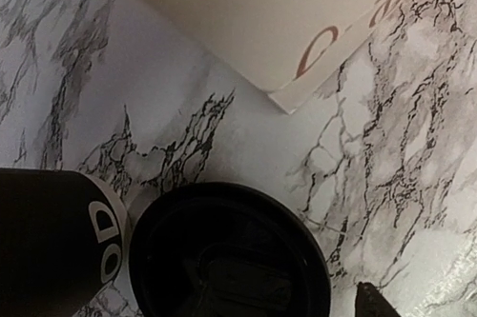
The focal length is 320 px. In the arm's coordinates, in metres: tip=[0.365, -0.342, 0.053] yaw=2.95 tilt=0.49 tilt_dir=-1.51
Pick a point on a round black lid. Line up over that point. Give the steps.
Round black lid: pixel (228, 269)
Spot straight below the gripper: (293, 271)
Gap right in the picture ≈ -0.029 m
Gap up in the picture ≈ -0.004 m
Picture right, in the arm's axes = (cos(yaw), sin(yaw)) = (cos(2.95), sin(2.95)) = (-0.982, 0.190)
Picture up, in the arm's axes = (-sin(yaw), cos(yaw)) = (-0.190, -0.982)
Move = gap right · picture right + gap up · picture up = -0.029 · (-0.982, 0.190) + (-0.004) · (-0.190, -0.982) = (0.029, -0.002) m
Target = tip + move = (0.365, -0.342) + (0.029, -0.002) = (0.394, -0.344) m
Length of the move = √(0.029² + (-0.002)²) = 0.029 m
Already lined up (within 0.02 m)? 0.029 ≥ 0.02, so no
